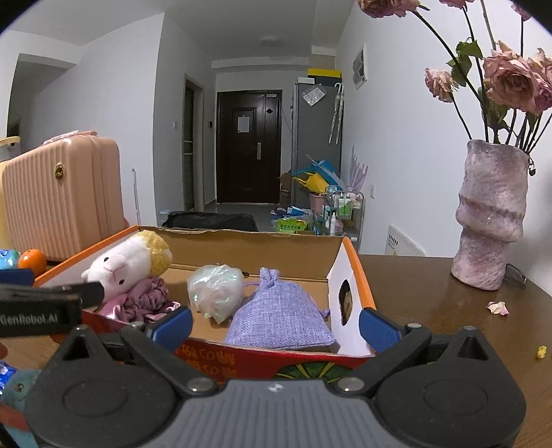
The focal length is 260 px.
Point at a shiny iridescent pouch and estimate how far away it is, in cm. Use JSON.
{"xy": [216, 287], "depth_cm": 24.3}
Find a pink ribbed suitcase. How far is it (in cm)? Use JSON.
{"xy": [58, 196], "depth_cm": 31.6}
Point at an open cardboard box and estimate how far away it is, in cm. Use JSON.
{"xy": [358, 272], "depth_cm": 23.6}
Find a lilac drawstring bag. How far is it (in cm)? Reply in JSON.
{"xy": [279, 316], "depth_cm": 21.9}
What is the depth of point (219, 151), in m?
4.404
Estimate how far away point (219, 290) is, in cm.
24.4
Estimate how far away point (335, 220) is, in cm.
186.9
